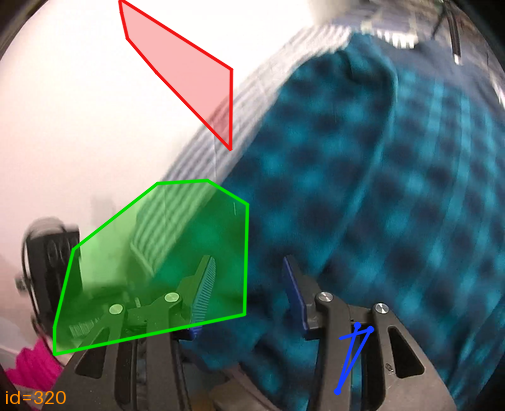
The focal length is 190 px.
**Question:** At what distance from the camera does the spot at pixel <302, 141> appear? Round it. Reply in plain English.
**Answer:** The distance between the lens and the spot at pixel <302, 141> is 23 centimetres.

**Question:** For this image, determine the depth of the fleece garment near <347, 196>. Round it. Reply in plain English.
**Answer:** The camera sees the fleece garment near <347, 196> at a depth of 17 centimetres.

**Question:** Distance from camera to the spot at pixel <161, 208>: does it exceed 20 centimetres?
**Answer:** Yes.

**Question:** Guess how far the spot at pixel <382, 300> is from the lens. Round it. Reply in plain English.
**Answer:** The spot at pixel <382, 300> lies at roughly 13 centimetres from the camera.

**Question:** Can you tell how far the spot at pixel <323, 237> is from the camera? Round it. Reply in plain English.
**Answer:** The distance from the camera to the spot at pixel <323, 237> is 18 centimetres.

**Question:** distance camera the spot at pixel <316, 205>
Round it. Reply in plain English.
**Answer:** The image puts the spot at pixel <316, 205> at a depth of 19 centimetres.

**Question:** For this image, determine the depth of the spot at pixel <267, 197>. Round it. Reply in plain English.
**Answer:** The camera depth at the spot at pixel <267, 197> is 23 centimetres.

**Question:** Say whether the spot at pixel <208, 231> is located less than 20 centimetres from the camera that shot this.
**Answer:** No.

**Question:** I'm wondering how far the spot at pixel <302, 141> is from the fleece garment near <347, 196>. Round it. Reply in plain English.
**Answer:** Taking depth into account, the fleece garment near <347, 196> and the spot at pixel <302, 141> are 10 centimetres apart.

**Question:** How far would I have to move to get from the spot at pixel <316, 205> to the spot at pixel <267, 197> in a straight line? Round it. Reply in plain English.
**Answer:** Going straight from the spot at pixel <316, 205> to the spot at pixel <267, 197> covers 6 centimetres.

